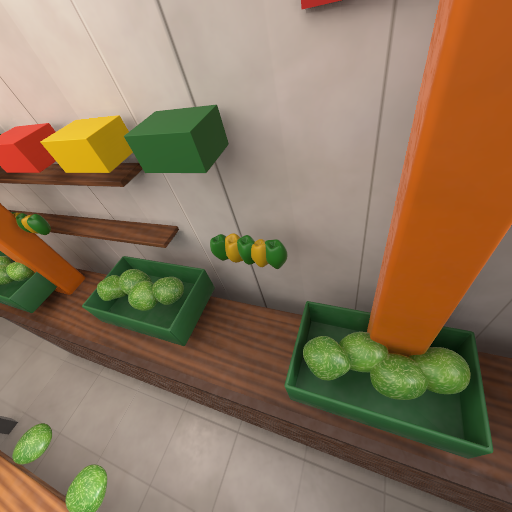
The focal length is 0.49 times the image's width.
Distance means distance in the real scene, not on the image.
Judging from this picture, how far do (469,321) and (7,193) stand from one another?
3.04m

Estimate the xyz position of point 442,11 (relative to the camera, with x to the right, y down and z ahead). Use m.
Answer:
(0.252, -0.330, 0.355)

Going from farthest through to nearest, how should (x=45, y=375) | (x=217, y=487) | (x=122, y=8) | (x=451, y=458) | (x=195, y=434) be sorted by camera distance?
1. (x=45, y=375)
2. (x=195, y=434)
3. (x=217, y=487)
4. (x=451, y=458)
5. (x=122, y=8)

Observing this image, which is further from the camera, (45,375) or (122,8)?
(45,375)

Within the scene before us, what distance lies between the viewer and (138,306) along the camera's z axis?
1.34 metres

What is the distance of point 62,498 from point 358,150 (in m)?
2.00

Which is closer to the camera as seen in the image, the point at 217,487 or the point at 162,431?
the point at 217,487

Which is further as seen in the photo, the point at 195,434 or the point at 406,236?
the point at 195,434

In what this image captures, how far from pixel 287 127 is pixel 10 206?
7.820ft

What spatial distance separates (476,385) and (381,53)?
1.04 metres

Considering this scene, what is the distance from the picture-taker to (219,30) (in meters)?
0.72

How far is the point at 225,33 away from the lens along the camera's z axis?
0.73 m

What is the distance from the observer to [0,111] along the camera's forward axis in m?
1.28

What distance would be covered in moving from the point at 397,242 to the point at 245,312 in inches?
43.10

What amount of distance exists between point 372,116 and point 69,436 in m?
3.07

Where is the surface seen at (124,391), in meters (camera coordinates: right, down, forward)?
(-1.185, 1.221, 2.371)

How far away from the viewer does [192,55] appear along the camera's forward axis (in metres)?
0.80

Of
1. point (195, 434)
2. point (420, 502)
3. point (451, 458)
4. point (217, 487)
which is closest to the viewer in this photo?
point (451, 458)

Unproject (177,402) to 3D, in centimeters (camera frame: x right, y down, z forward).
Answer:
(-66.0, 123.1, 221.1)

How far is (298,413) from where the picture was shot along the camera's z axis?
3.770 ft

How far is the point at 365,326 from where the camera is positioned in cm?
116.4

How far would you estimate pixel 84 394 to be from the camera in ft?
7.98

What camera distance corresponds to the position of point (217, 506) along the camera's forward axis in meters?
1.73
